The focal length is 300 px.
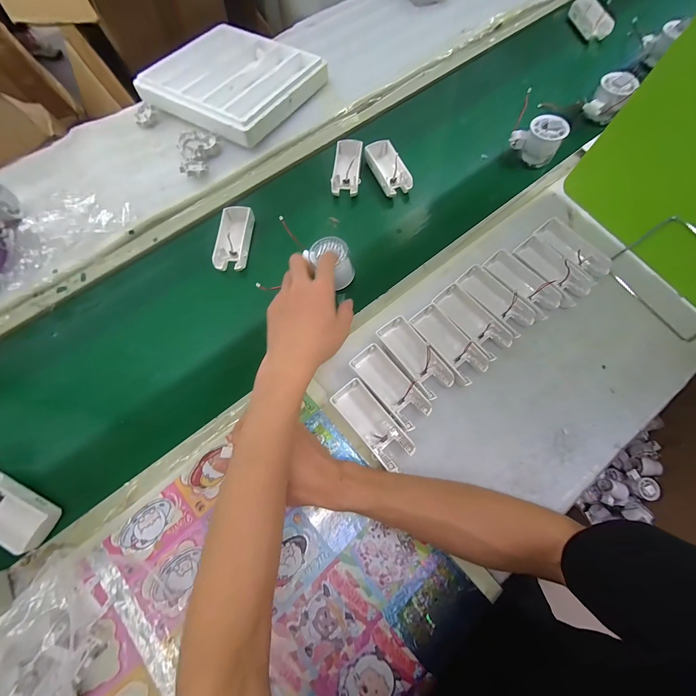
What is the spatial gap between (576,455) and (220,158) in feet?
2.29

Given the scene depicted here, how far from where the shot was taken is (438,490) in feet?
1.01

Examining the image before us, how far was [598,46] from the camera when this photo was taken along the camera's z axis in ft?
2.09

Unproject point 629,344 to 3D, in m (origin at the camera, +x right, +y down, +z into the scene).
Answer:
(0.373, -0.005, 0.398)

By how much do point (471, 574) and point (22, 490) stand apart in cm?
52.0

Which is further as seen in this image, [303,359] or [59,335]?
[59,335]

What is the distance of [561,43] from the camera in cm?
66.7

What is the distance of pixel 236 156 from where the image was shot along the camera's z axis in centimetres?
53.1

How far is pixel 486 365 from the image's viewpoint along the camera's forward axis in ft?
1.24

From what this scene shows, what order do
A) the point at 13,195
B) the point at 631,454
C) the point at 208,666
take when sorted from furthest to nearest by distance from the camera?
the point at 631,454
the point at 13,195
the point at 208,666

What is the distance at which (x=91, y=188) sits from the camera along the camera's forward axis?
50.3 cm

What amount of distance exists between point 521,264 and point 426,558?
387 millimetres

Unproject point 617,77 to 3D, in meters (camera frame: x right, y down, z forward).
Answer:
(0.457, -0.458, 0.509)

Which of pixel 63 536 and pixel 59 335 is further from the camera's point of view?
pixel 59 335

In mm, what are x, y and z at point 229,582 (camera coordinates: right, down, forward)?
(-84, 166, 213)

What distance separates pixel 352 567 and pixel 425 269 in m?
0.40

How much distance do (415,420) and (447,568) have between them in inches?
6.20

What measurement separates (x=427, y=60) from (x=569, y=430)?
74.0 centimetres

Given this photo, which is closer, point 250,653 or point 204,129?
point 250,653

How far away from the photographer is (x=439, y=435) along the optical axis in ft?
1.22

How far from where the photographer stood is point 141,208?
49.2 centimetres

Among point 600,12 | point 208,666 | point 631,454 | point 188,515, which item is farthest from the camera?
point 631,454

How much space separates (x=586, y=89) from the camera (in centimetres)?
59.0
